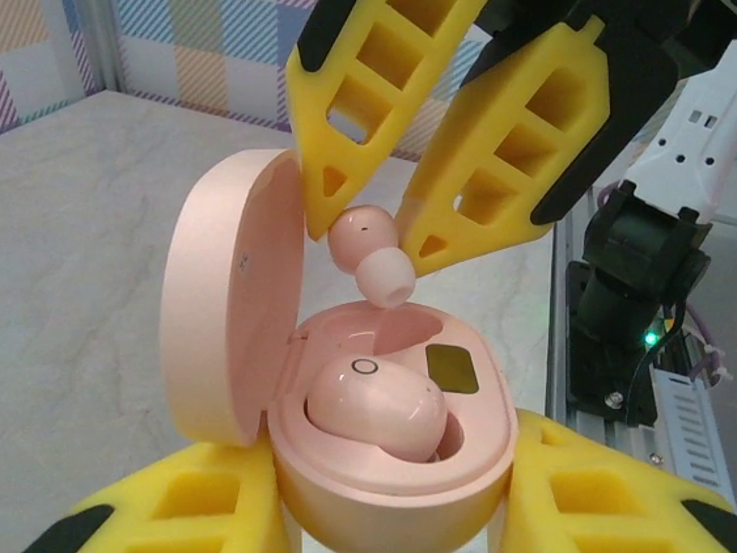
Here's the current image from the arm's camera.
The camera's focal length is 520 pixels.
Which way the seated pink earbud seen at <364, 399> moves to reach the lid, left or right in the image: left.
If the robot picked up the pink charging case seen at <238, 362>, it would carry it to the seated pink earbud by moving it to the right in the frame.
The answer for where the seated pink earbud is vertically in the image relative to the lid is down.
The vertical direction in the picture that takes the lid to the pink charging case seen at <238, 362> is down.
